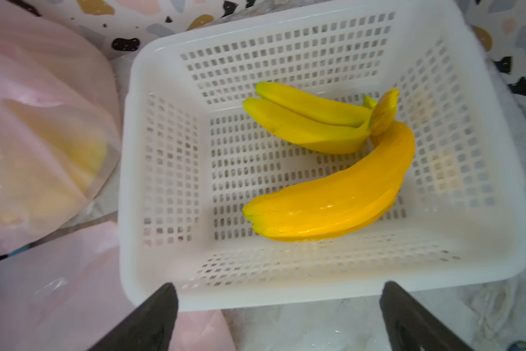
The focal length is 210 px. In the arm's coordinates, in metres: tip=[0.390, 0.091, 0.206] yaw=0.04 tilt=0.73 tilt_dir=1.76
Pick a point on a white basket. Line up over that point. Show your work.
White basket: at (517, 182)
Going straight down, the gripper lands at: (297, 260)
Gap right in the picture ≈ 0.180 m
Gap up in the picture ≈ 0.064 m
Picture right, in the arm's axes = (cos(yaw), sin(yaw)) = (cos(0.04), sin(0.04)) = (0.999, 0.040)
Picture up, in the arm's axes = (-sin(yaw), cos(yaw)) = (-0.040, 0.999)
Move = gap right · picture right + gap up · picture up = 0.180 · (0.999, 0.040) + 0.064 · (-0.040, 0.999) = (0.177, 0.071) m
New position = tip + move = (0.390, 0.091) + (0.177, 0.071) = (0.567, 0.162) m
Length of the move = √(0.177² + 0.071²) = 0.191 m
Lined up before moving (within 0.02 m)? 0.191 ≥ 0.02, so no
